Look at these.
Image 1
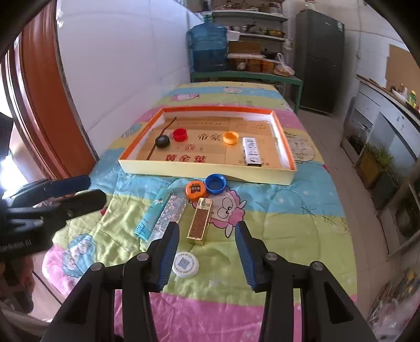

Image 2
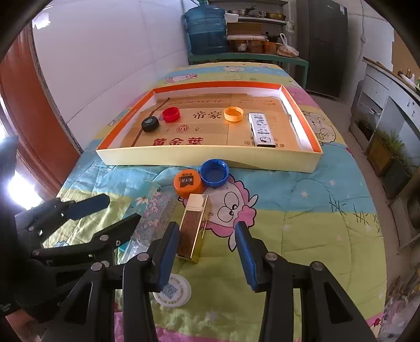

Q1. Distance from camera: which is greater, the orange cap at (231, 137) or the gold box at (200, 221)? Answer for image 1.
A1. The orange cap, I'd say.

